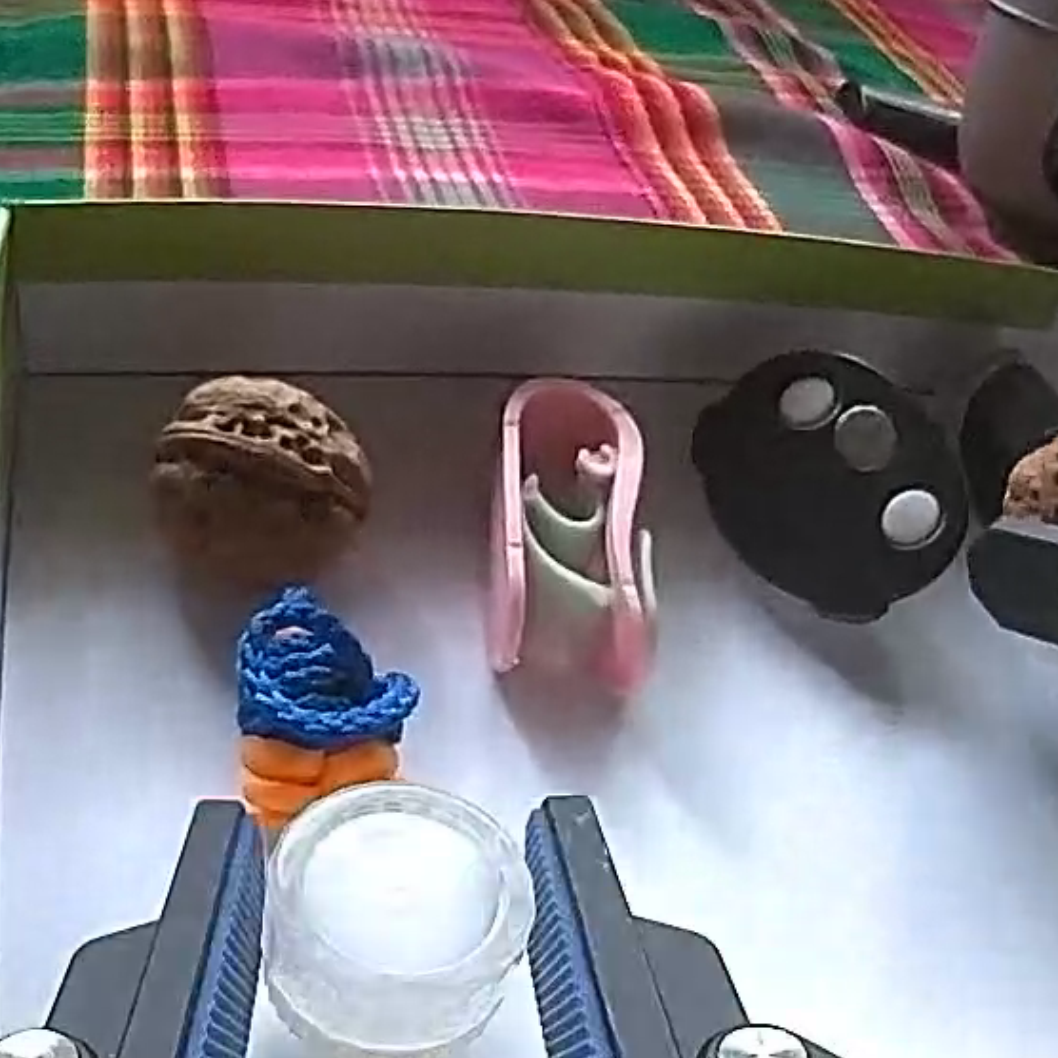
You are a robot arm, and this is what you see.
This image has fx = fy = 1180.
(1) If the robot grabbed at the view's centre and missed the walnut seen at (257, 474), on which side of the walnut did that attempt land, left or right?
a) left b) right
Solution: b
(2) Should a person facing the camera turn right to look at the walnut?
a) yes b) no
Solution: a
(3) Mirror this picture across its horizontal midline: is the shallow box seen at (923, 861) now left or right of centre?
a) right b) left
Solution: a
